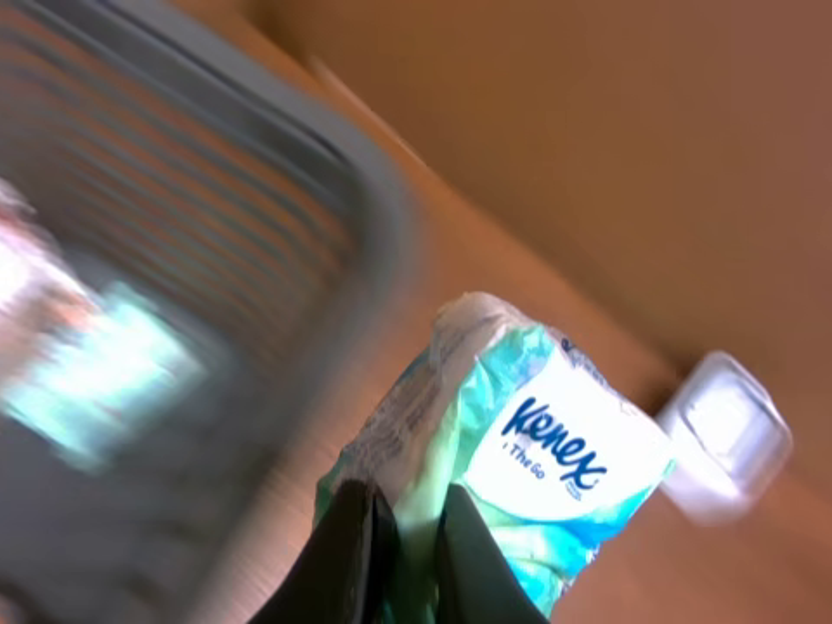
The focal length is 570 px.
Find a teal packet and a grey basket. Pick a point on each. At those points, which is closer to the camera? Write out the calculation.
Teal packet: pixel (505, 422), depth ≈ 9.2 cm
Grey basket: pixel (215, 196), depth ≈ 54.9 cm
Compare the depths: 9.2 < 54.9
Answer: teal packet
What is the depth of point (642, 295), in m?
0.64
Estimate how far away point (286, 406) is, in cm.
49.1
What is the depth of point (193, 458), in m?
0.42
